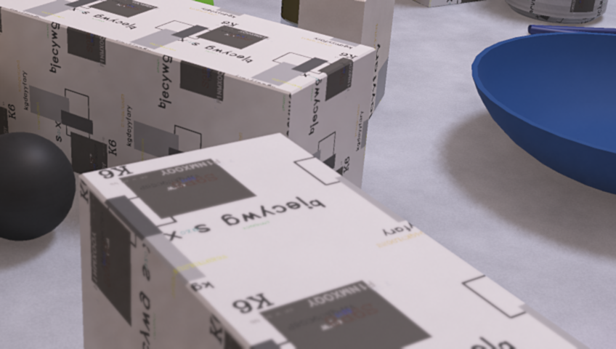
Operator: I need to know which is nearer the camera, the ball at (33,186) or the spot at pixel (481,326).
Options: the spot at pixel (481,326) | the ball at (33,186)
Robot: the spot at pixel (481,326)
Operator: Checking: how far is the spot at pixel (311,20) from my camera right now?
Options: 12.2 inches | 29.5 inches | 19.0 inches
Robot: 19.0 inches
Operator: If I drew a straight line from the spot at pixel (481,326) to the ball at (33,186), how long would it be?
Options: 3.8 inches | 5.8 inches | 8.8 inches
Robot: 8.8 inches
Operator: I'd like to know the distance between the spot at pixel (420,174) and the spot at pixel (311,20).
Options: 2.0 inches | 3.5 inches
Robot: 3.5 inches
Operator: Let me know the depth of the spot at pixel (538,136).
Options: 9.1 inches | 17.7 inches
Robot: 17.7 inches
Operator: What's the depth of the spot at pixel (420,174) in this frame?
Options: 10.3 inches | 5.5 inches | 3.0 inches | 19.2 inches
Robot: 19.2 inches
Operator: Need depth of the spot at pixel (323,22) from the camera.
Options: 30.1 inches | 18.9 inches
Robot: 18.9 inches
